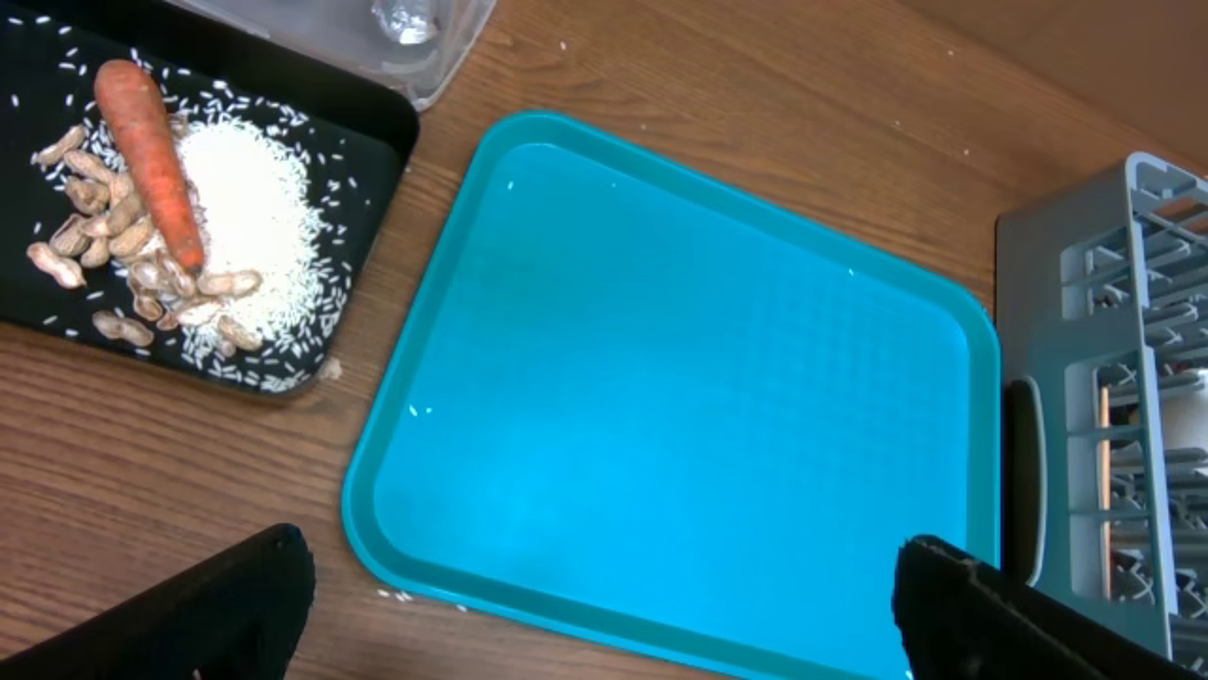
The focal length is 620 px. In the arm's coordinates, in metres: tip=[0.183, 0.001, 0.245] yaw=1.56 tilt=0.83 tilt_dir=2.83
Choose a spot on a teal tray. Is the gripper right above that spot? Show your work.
Teal tray: at (686, 414)
Where the gripper would land: (453, 547)
Gap right in the picture ~ 0.135 m
Gap up in the picture ~ 0.081 m
Picture right, in the arm's axes = (cos(yaw), sin(yaw)) = (cos(1.56), sin(1.56)) = (0.011, 1.000)
Picture up, in the arm's axes = (-sin(yaw), cos(yaw)) = (-1.000, 0.011)
Move = gap right * picture right + gap up * picture up = 0.135 * (0.011, 1.000) + 0.081 * (-1.000, 0.011) = (-0.080, 0.136) m
Goal = tip + move = (0.183, 0.001) + (-0.080, 0.136) = (0.103, 0.137) m
Distance to move = sqrt((-0.080)**2 + 0.136**2) = 0.158 m
Lined up (within 0.02 m)? 0.158 >= 0.02, so no
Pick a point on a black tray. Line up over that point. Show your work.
Black tray: at (363, 121)
Where the gripper would land: (453, 547)
Gap right in the picture ~ -0.076 m
Gap up in the picture ~ 0.242 m
Picture right, in the arm's axes = (cos(yaw), sin(yaw)) = (cos(1.56), sin(1.56)) = (0.011, 1.000)
Picture up, in the arm's axes = (-sin(yaw), cos(yaw)) = (-1.000, 0.011)
Move = gap right * picture right + gap up * picture up = -0.076 * (0.011, 1.000) + 0.242 * (-1.000, 0.011) = (-0.243, -0.073) m
Goal = tip + move = (0.183, 0.001) + (-0.243, -0.073) = (-0.060, -0.072) m
Distance to move = sqrt((-0.243)**2 + (-0.073)**2) = 0.254 m
Lined up to begin with (within 0.02 m)? 0.254 >= 0.02, so no
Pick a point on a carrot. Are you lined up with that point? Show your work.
Carrot: at (127, 91)
Where the gripper would land: (453, 547)
Gap right in the picture ~ -0.187 m
Gap up in the picture ~ 0.221 m
Picture right, in the arm's axes = (cos(yaw), sin(yaw)) = (cos(1.56), sin(1.56)) = (0.011, 1.000)
Picture up, in the arm's axes = (-sin(yaw), cos(yaw)) = (-1.000, 0.011)
Move = gap right * picture right + gap up * picture up = -0.187 * (0.011, 1.000) + 0.221 * (-1.000, 0.011) = (-0.223, -0.185) m
Goal = tip + move = (0.183, 0.001) + (-0.223, -0.185) = (-0.040, -0.184) m
Distance to move = sqrt((-0.223)**2 + (-0.185)**2) = 0.290 m
Lined up (within 0.02 m)? 0.290 >= 0.02, so no
